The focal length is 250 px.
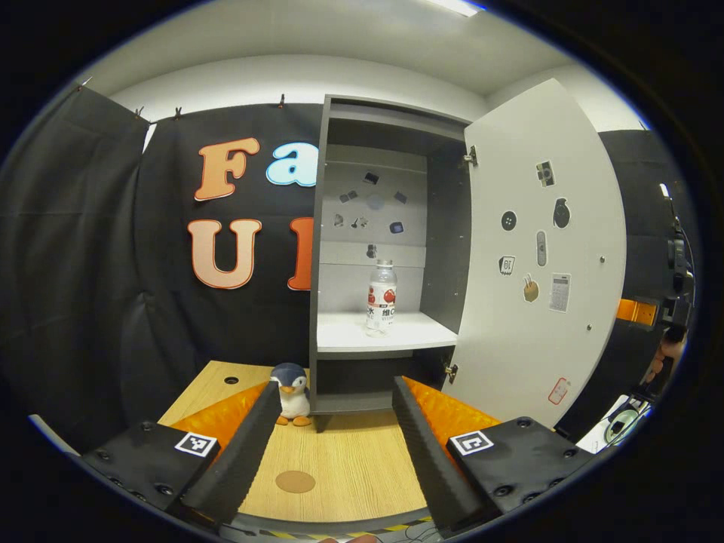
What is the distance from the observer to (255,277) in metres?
0.86

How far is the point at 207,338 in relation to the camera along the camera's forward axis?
841 mm

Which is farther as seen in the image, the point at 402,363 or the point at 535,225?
the point at 402,363

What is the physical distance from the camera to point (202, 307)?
0.82 metres

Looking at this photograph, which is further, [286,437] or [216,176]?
[216,176]

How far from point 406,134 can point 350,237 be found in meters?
0.41

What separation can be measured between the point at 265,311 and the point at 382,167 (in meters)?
0.76

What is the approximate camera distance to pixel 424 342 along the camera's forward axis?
1.886ft

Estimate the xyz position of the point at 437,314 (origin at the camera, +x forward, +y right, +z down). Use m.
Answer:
(0.748, 0.247, 0.157)

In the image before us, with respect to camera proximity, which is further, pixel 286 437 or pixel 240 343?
pixel 240 343

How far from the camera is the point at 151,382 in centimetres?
63.0

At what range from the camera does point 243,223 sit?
2.715 ft

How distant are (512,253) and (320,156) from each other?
1.460ft

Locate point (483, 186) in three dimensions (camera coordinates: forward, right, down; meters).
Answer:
(0.514, 0.307, -0.237)

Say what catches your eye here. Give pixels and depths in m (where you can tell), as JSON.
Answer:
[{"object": "small plush penguin", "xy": [290, 384], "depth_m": 0.563}, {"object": "white shelf", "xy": [345, 339], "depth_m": 0.549}, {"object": "wooden table", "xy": [359, 467]}, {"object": "round brown coaster", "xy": [296, 481]}, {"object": "grey cabinet", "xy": [326, 226]}, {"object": "clear bottle", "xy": [381, 298]}]

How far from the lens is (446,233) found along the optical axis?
27.64 inches

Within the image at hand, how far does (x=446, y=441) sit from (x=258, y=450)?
9.2 cm

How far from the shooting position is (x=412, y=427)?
0.315 feet
